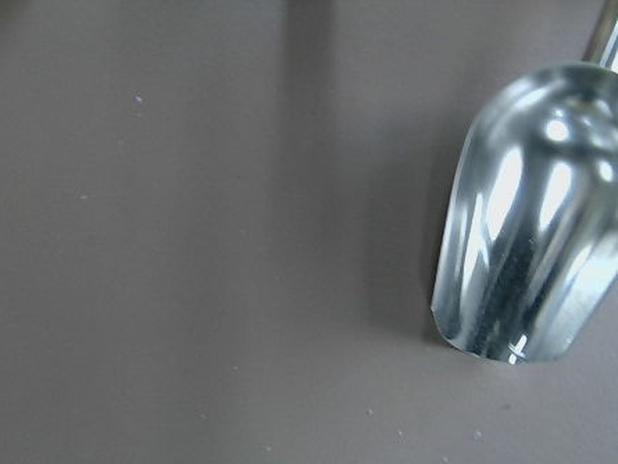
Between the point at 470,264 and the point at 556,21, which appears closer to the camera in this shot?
the point at 470,264

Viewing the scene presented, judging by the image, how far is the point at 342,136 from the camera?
1.108 ft

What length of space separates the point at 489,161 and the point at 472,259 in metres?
0.047

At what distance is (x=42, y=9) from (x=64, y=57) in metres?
0.028

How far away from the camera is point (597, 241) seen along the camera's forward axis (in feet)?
1.027

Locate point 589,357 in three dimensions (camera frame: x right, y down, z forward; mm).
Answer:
(147, 66, 331)

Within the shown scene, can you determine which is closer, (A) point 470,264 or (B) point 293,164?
(A) point 470,264

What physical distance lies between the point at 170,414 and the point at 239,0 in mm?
216

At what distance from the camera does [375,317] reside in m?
0.329

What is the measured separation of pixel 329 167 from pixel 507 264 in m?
0.102

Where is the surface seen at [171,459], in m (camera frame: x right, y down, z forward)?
(-0.069, 0.113, 0.316)

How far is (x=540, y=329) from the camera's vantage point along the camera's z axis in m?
0.316

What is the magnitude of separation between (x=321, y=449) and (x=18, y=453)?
0.149m

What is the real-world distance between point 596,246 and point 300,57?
17.8 cm

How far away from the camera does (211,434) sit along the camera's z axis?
31.8cm

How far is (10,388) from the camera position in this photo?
316 millimetres

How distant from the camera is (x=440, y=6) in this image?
13.70 inches

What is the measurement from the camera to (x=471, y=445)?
32.3 cm

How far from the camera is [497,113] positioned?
311 mm

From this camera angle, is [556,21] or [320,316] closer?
[320,316]

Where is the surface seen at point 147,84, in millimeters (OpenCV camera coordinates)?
(-83, -76, 336)
